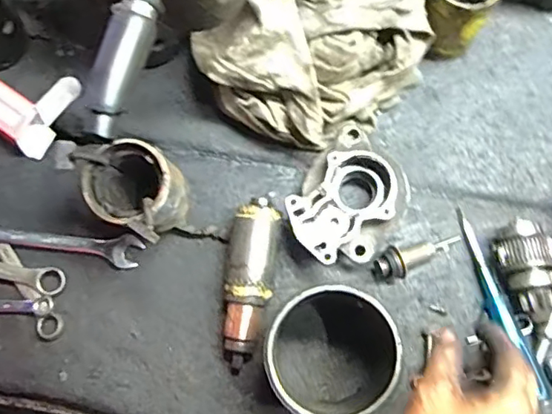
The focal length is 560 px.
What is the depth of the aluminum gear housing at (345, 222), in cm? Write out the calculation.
Opposite edges: (388, 157), (311, 254)
True span ≈ 12.4 cm
Span in the image = √((388 − 311)² + (254 − 157)²) = 124 px
Depth = focal length × true span ÷ span in the image = 560 × 12.4 ÷ 124 = 56.0 cm
